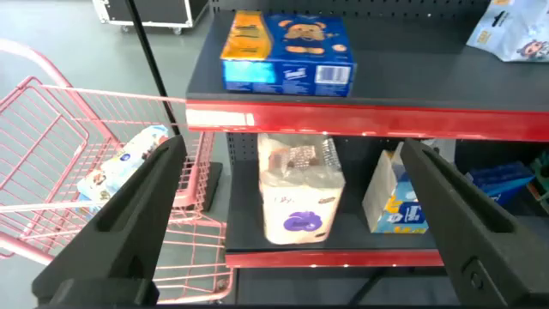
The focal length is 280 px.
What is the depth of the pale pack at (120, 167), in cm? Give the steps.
Real size ≈ 22.4 cm
Edge pixels: (85, 196), (167, 130)
Apparent size = √((167 - 85)² + (196 - 130)²) = 105 px
Depth = focal length · real size / apparent size = 280 · 22.4 / 105 = 59.7 cm
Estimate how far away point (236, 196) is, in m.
0.778
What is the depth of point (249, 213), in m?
0.743
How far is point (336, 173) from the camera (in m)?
0.571
